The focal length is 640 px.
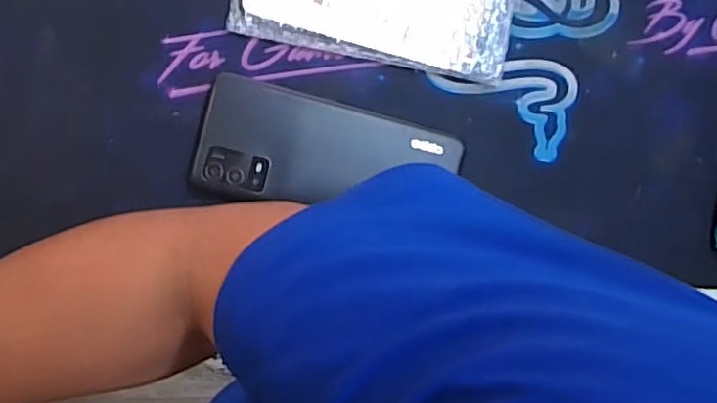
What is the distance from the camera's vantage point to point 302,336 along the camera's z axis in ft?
0.73

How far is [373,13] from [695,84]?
0.742ft

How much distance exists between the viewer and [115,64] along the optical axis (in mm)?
376

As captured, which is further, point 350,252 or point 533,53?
point 533,53

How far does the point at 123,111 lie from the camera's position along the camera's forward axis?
1.237 ft

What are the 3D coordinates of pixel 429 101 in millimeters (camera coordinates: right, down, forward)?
(44, -63, 409)

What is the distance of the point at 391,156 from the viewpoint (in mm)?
398

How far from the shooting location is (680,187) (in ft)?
1.46

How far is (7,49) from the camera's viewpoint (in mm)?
362

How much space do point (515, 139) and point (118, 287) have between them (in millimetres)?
264

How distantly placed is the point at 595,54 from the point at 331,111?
0.593 ft

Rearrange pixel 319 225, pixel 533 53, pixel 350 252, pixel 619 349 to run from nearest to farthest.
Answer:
pixel 619 349, pixel 350 252, pixel 319 225, pixel 533 53

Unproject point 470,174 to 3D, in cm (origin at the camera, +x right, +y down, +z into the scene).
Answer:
(6.9, -1.7, 40.9)

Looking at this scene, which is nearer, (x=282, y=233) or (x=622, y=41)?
(x=282, y=233)

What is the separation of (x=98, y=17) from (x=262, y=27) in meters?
0.10

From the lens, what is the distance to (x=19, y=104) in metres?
0.36

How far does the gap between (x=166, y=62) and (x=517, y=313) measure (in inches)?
11.07

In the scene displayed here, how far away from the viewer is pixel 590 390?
0.15 m

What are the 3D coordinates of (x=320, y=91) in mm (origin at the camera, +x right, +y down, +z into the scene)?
(-25, -68, 396)

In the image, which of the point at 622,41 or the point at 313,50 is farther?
the point at 622,41

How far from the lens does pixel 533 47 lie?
42.5 centimetres

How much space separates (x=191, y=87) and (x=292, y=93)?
62 mm

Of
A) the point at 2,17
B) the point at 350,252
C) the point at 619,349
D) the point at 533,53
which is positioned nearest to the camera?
the point at 619,349
